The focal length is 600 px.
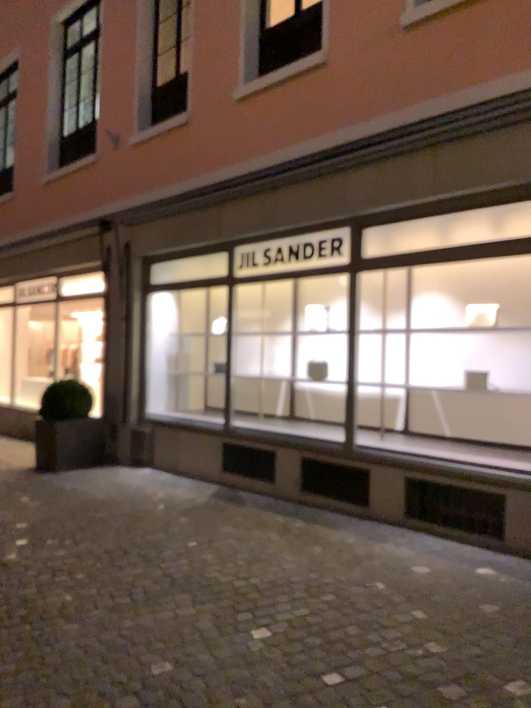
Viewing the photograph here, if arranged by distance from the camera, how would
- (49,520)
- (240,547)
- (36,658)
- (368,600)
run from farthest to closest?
(49,520) > (240,547) > (368,600) > (36,658)

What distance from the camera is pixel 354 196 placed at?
4820 millimetres

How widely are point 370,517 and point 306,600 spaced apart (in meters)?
1.64

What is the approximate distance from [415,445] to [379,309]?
1.15m

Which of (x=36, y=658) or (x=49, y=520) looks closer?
(x=36, y=658)

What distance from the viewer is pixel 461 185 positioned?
164 inches

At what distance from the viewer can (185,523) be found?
4.52 meters

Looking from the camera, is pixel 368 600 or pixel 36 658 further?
pixel 368 600

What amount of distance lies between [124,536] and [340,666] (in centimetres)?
215

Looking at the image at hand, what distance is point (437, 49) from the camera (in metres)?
4.32

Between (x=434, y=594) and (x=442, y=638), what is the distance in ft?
1.57

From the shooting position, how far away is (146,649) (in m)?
2.66

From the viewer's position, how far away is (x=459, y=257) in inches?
172

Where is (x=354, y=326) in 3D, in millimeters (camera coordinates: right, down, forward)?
(747, -166, 4977)

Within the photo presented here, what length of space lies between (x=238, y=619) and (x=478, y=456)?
2342mm

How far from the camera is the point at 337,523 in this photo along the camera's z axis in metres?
4.52

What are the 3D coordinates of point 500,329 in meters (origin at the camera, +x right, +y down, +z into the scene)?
(1.81, -0.13, 4.56)

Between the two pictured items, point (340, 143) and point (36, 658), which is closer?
point (36, 658)

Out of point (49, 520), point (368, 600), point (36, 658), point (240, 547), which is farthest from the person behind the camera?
point (49, 520)

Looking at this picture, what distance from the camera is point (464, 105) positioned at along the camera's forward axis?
4.03 meters

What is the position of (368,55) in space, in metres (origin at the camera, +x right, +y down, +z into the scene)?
(0.82, -2.32, 4.75)

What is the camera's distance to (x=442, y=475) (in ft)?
14.2

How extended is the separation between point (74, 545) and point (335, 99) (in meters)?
3.96
